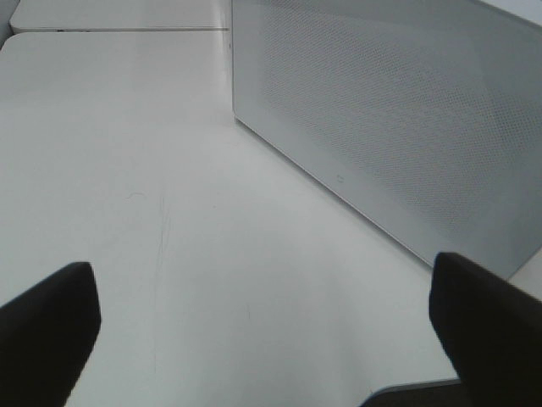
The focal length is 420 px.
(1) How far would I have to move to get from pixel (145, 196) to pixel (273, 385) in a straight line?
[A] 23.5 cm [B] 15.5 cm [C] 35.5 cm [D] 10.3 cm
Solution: A
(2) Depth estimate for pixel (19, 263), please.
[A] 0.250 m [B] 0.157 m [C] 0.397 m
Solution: C
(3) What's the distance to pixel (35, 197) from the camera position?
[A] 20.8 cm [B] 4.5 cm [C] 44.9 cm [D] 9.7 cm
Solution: C
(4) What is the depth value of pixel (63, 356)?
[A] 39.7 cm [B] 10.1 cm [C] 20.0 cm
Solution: B
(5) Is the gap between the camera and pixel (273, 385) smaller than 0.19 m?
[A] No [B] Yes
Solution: A
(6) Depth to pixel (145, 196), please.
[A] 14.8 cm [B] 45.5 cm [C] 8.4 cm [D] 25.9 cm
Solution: B
